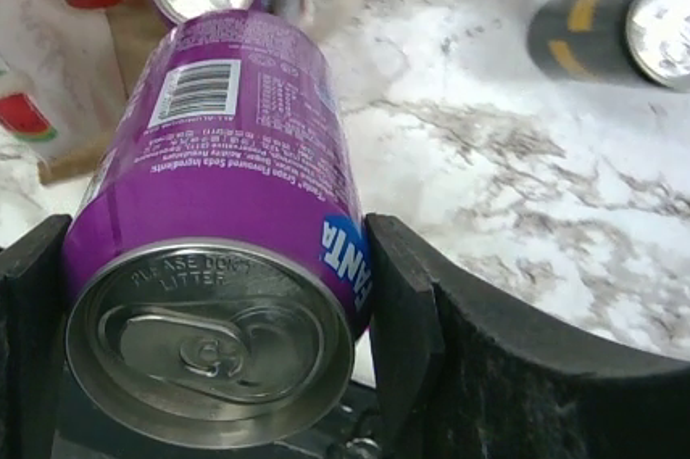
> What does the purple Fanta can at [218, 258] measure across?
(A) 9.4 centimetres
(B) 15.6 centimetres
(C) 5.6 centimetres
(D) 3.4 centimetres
C
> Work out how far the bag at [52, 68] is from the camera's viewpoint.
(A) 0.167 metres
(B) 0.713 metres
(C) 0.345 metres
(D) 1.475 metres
C
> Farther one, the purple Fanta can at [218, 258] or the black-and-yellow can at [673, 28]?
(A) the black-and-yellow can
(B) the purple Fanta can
A
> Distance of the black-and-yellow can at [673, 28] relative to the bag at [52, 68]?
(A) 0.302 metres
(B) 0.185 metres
A
